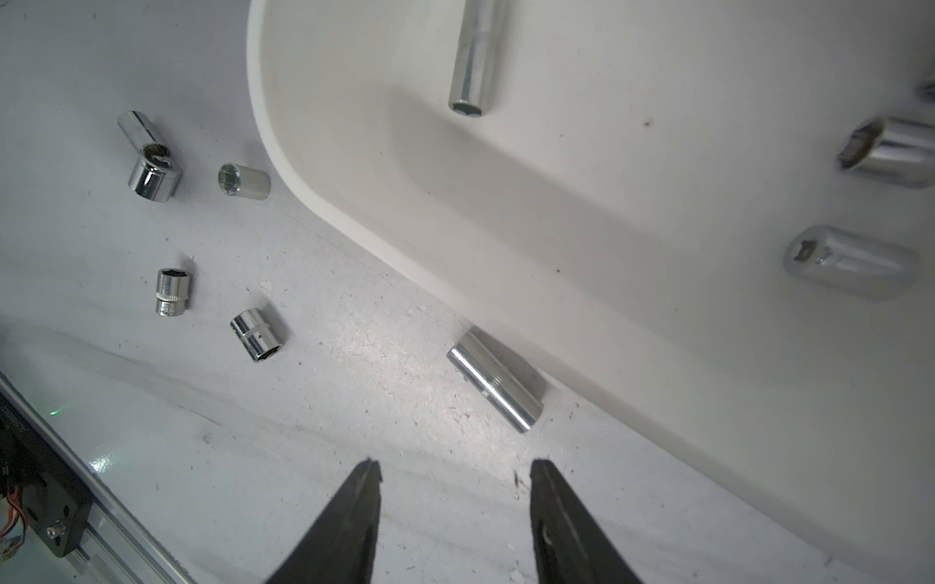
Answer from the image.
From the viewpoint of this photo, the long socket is 157mm away.
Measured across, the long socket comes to 16mm.
